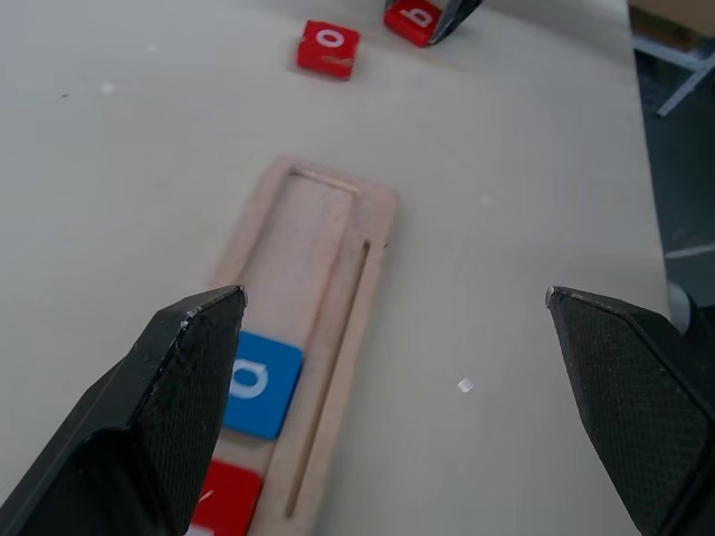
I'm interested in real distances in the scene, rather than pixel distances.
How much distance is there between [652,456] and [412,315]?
0.112 meters

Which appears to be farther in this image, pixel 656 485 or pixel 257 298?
pixel 257 298

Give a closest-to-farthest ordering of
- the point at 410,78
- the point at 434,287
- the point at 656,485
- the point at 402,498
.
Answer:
the point at 656,485 → the point at 402,498 → the point at 434,287 → the point at 410,78

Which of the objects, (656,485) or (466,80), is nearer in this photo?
(656,485)

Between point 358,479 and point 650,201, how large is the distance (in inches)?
8.53

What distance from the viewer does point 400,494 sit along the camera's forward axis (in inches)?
5.64

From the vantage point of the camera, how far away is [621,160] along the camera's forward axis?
0.825ft

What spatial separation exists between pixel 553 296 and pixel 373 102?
0.164 m

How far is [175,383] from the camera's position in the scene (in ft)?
0.219

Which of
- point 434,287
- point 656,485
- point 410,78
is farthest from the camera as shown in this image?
point 410,78

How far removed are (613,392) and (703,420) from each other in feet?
0.065

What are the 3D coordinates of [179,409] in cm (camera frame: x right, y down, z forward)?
(-2.7, 2.2, 6.7)

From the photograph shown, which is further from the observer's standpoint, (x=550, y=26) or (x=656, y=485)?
(x=550, y=26)

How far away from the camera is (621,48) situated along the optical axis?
12.36 inches

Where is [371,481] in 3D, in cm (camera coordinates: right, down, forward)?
(0.5, 7.0, 14.3)

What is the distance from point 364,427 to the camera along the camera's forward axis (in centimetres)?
15.1

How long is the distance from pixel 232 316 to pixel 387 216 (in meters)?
0.109

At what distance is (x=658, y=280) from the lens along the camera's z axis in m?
0.213

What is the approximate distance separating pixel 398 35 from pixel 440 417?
0.220 meters

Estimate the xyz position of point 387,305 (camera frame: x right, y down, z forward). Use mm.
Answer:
(12, 14, 175)

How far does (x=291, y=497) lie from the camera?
133 millimetres

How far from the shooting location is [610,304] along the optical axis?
3.26 inches

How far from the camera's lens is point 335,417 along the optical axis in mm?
147
